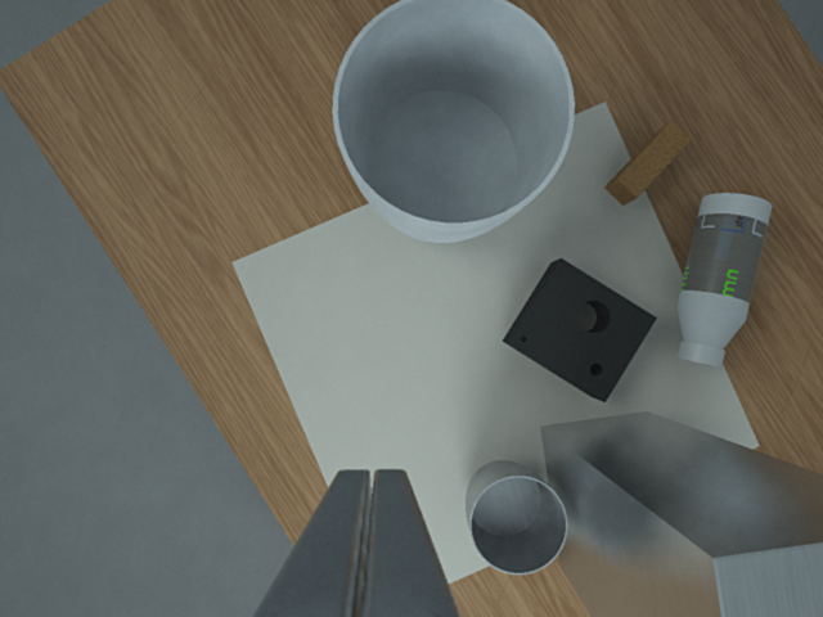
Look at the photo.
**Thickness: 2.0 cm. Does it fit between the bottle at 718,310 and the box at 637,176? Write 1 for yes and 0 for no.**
1

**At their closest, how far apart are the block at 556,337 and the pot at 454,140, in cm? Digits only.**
4.9

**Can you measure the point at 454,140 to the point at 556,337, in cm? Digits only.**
17.1

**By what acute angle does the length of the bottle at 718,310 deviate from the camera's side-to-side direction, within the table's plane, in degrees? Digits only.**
76

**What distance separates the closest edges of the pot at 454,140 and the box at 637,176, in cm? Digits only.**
6.4

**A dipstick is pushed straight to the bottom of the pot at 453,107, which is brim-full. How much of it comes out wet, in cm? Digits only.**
11.8

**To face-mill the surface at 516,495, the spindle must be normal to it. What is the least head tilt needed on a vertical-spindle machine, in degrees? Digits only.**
0

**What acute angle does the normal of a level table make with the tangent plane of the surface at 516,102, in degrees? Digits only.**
6

